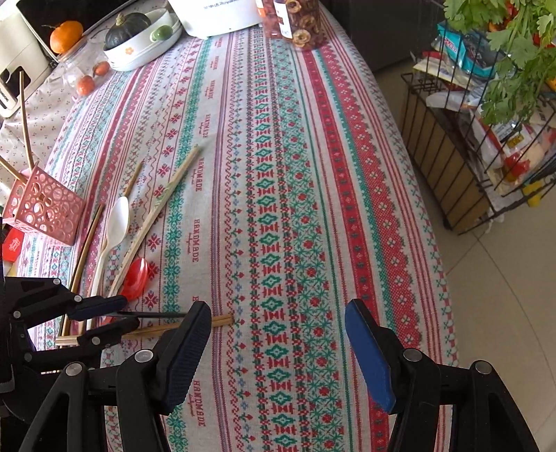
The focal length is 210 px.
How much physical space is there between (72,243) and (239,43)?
15.40 inches

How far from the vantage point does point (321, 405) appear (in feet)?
0.495

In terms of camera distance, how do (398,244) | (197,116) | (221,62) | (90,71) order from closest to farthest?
(398,244) < (197,116) < (221,62) < (90,71)

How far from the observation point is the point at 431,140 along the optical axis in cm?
38.6

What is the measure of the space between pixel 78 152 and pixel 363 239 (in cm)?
45.0

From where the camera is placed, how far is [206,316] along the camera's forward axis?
0.110 meters

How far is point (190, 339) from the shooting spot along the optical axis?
9.0cm

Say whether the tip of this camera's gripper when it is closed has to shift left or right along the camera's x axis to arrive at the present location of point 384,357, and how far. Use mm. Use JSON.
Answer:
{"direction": "right", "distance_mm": 34}

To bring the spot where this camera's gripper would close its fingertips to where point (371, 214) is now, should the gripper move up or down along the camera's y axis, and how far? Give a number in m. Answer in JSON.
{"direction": "up", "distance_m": 0.052}

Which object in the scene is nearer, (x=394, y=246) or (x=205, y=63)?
(x=394, y=246)

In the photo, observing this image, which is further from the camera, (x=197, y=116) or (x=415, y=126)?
(x=415, y=126)

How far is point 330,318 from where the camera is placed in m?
0.174

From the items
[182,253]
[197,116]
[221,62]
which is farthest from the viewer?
[221,62]

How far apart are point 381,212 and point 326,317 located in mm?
92

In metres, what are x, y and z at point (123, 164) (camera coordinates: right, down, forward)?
(-0.205, -0.091, 0.285)

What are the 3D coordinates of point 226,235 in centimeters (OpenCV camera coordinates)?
(-4.6, 0.2, 22.0)

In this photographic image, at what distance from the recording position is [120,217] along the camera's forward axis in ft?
0.782

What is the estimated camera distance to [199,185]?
0.804 feet

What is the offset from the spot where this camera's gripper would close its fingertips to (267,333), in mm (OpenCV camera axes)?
(-10, 37, 51)

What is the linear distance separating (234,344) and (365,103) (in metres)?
0.263

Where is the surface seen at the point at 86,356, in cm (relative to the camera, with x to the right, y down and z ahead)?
(-14.2, 9.0, 13.3)

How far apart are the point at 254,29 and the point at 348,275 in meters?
0.432

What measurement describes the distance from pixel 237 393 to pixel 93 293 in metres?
0.181

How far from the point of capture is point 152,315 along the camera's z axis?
201mm

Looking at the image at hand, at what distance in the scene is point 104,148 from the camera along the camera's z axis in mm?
308

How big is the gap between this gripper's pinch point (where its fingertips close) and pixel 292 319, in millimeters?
57

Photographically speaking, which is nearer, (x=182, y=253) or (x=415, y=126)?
(x=182, y=253)
